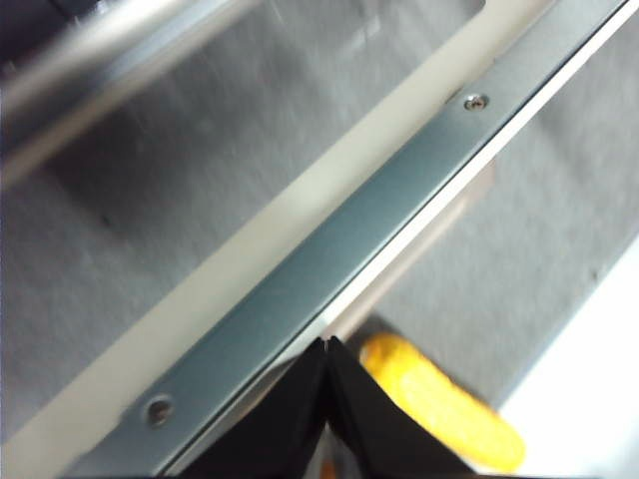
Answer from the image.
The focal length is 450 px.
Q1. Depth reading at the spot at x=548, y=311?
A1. 0.325 m

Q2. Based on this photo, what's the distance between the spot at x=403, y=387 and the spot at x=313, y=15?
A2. 0.219 m

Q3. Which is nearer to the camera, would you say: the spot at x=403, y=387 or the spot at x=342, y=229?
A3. the spot at x=342, y=229

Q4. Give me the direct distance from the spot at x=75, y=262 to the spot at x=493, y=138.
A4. 0.205 m

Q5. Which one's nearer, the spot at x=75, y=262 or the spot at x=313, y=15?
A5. the spot at x=75, y=262

